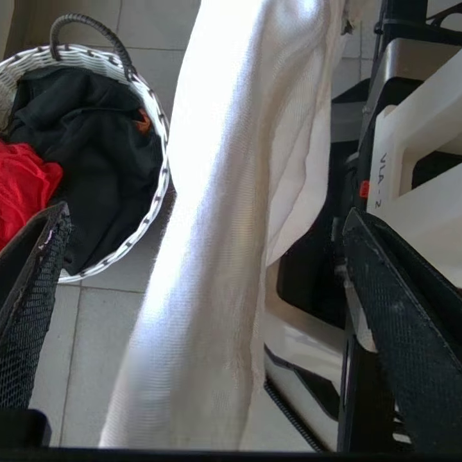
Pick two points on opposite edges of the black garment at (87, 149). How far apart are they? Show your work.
True size ≈ 31.2 cm
Edge pixels: (49, 67), (127, 236)
Size in the image = √((127 − 49)² + (236 − 67)²) = 186 px
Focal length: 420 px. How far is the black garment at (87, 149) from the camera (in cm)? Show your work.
Depth = focal length × true size ÷ size in the image = 420 × 31.2 ÷ 186 = 70.5 cm
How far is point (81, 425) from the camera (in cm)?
91.4
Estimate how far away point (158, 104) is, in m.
0.645
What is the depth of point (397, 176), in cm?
44.1
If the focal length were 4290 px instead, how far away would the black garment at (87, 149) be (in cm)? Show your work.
Depth = focal length × true size ÷ size in the image = 4290 × 31.2 ÷ 186 = 719.6 cm
